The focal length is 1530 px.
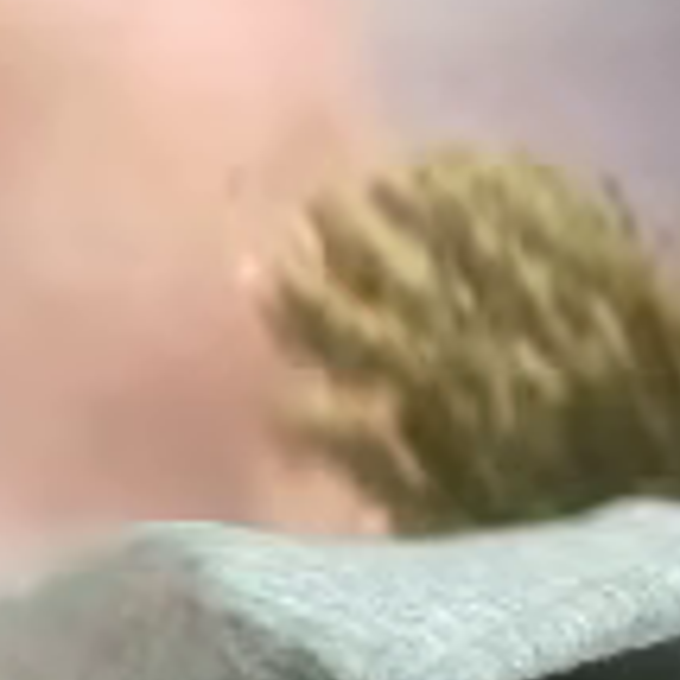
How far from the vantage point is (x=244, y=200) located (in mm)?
784

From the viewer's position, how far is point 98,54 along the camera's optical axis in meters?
0.78

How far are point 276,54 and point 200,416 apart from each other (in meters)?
0.24

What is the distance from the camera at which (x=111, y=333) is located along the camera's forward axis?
27.83 inches

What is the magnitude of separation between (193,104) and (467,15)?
0.727ft

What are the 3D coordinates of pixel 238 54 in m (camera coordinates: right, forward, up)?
(-0.054, 0.829, 0.151)

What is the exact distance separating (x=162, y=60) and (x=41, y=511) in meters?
0.27

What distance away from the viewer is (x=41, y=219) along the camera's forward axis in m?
0.72

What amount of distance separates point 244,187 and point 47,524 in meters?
0.22

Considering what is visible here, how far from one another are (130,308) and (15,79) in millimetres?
129

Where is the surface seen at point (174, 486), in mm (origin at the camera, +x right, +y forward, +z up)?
(-73, 679, -65)

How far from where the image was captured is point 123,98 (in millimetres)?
776

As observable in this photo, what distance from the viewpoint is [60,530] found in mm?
644

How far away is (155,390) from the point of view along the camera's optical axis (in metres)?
0.70

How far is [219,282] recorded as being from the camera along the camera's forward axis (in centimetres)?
74.9

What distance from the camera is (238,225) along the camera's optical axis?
2.534 feet

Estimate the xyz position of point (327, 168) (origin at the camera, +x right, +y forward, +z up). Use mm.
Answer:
(-7, 820, 90)

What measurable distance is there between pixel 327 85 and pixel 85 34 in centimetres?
13.7
